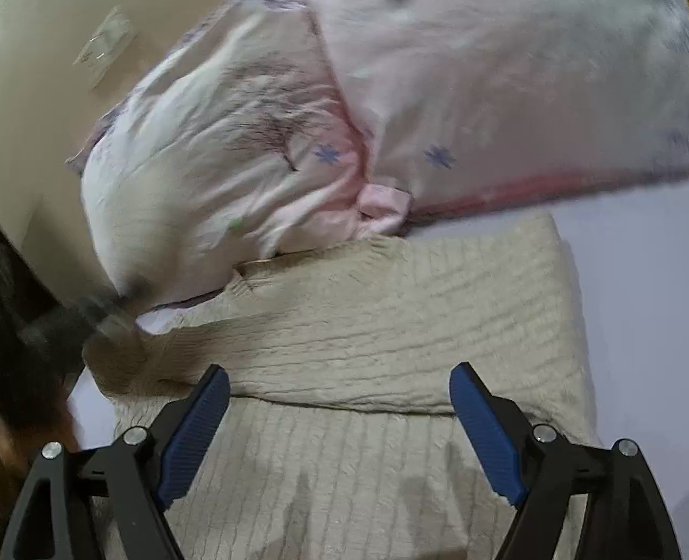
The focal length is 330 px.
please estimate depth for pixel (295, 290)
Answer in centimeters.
38.1 centimetres

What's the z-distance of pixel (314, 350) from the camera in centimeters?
29.1 centimetres

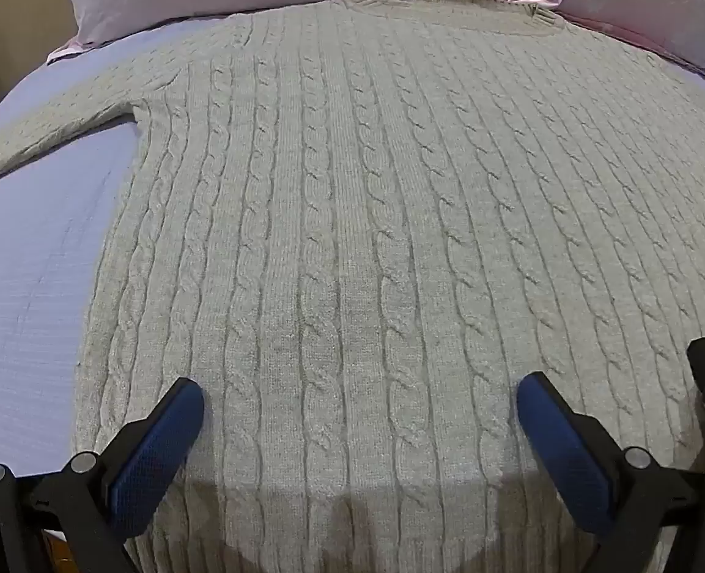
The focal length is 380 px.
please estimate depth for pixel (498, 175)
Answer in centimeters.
15.9 centimetres

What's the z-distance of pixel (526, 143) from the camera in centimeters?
17.3 centimetres

